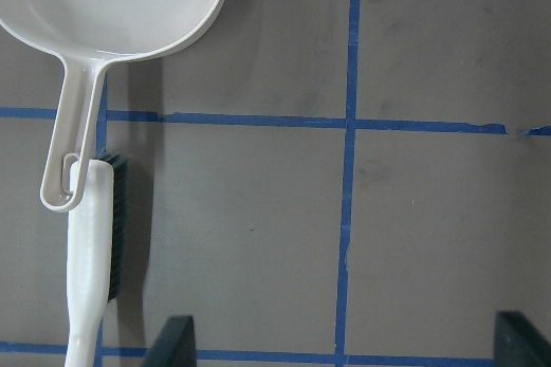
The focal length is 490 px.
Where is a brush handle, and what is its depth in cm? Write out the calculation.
Location: (90, 220)
Edges: (66, 279), (109, 281)
Size in pixels = √((109 − 66)² + (281 − 279)²) = 43 px
Actual size ≈ 3.8 cm
Depth = focal length × actual size / size in pixels = 490 × 3.8 / 43 = 43.3 cm
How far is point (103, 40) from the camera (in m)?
0.47
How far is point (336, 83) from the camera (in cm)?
47.8
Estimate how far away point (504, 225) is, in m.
0.49
